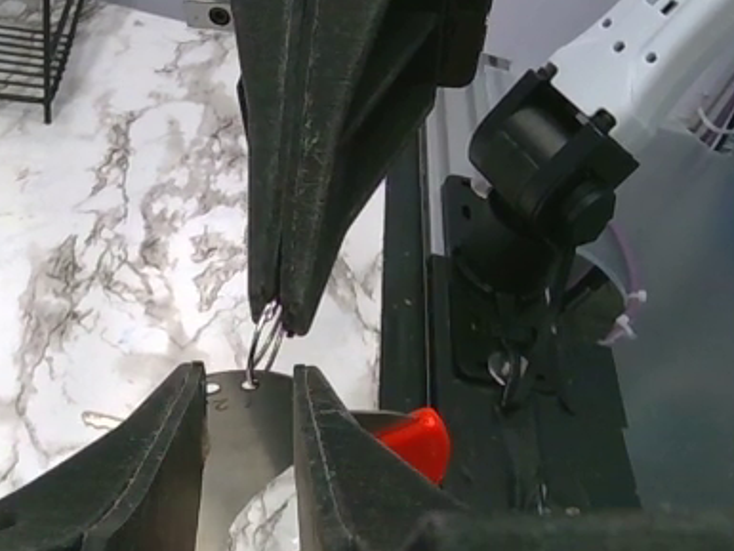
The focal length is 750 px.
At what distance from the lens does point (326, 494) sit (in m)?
0.083

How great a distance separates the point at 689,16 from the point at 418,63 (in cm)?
28.8

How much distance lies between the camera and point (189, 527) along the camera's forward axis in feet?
0.385

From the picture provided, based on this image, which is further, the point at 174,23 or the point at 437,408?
the point at 174,23

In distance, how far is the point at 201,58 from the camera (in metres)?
0.645

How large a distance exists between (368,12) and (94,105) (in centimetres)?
48.0

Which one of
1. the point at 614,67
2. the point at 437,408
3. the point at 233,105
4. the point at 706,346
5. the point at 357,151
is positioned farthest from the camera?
the point at 233,105

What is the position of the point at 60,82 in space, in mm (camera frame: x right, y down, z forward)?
(-235, -148, 550)

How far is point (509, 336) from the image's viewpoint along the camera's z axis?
50.8cm

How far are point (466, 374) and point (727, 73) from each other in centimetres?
46.3

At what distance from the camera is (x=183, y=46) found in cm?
64.9

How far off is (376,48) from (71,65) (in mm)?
504

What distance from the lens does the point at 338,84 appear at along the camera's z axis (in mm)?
140

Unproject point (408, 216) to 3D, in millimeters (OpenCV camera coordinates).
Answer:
(30, -45, 578)

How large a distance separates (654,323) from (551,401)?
131mm

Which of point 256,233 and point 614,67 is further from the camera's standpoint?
point 614,67

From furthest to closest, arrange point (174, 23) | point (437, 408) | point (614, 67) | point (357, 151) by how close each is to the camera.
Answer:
1. point (174, 23)
2. point (437, 408)
3. point (614, 67)
4. point (357, 151)

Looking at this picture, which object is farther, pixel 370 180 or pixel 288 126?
pixel 370 180

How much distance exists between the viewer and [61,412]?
382 mm

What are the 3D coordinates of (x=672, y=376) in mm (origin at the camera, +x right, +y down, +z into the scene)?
(207, 69, 536)

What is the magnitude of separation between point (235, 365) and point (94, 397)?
0.085 meters

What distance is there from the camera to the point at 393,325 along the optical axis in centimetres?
49.9

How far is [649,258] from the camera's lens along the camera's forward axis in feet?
2.043
